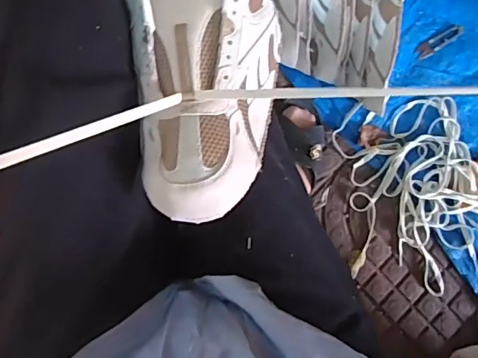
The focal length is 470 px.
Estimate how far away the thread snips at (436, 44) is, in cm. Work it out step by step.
Edges: (416, 56), (461, 26)
Real size ≈ 9.6 cm
Apparent size = √((461 − 416)² + (56 − 26)²) = 54 px
Distance = focal length × real size / apparent size = 470 × 9.6 / 54 = 83.6 cm
